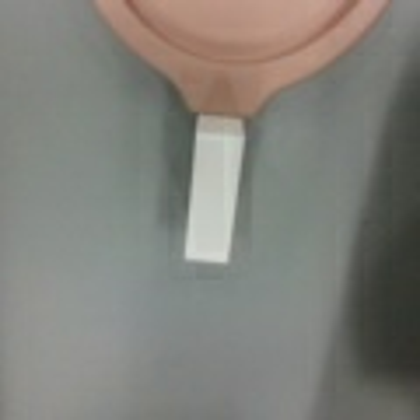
**Question:** Tell me whether the pan near (246, 26) needs to go down or up in the image to reach the handle.
**Answer:** Down.

**Question:** Is the handle narrow enough to fit between gripper fingers that open to 2 inches?
**Answer:** Yep.

